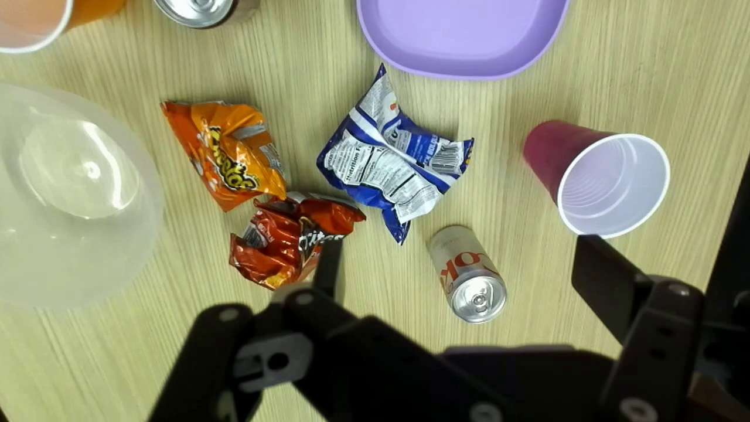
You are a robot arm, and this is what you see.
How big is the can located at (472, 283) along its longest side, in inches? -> I'd say 4.3in.
